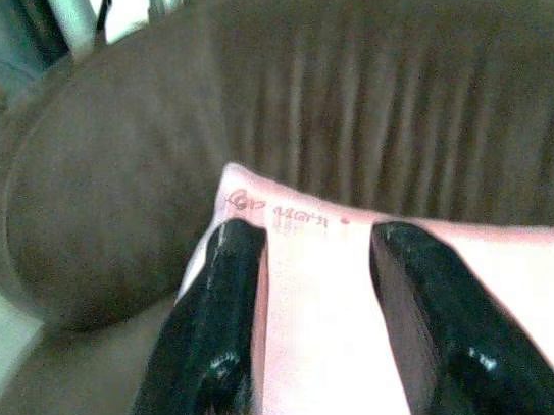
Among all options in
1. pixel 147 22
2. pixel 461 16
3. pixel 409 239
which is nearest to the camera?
pixel 409 239

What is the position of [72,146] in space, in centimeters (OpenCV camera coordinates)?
(-21.5, -6.4, 44.2)

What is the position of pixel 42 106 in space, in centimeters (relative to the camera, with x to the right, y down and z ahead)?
(-24.5, -10.6, 43.9)

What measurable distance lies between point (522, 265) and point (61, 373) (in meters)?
0.51

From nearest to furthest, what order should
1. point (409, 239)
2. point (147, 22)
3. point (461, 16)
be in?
1. point (409, 239)
2. point (461, 16)
3. point (147, 22)

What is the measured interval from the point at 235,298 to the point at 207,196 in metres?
0.45

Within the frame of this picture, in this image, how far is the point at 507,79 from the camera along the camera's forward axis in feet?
1.21

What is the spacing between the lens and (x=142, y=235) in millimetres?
499

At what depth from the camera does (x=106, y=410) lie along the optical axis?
437mm

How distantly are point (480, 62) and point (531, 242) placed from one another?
173 millimetres

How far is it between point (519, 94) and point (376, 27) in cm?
15.1

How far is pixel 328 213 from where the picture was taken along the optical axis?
0.42 metres

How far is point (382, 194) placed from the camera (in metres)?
0.45

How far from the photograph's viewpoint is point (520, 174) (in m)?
0.38

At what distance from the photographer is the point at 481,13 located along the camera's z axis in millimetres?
381

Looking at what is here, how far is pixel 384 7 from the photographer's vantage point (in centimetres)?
41.4

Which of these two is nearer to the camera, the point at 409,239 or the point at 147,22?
the point at 409,239

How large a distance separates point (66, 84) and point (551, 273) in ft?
1.68

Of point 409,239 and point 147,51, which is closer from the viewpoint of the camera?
point 409,239

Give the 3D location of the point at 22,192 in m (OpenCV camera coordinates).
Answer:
(-0.259, -0.016, 0.430)

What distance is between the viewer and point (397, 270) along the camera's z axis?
7.9 cm

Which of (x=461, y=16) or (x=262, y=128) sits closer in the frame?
(x=461, y=16)

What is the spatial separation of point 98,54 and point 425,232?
1.511 ft
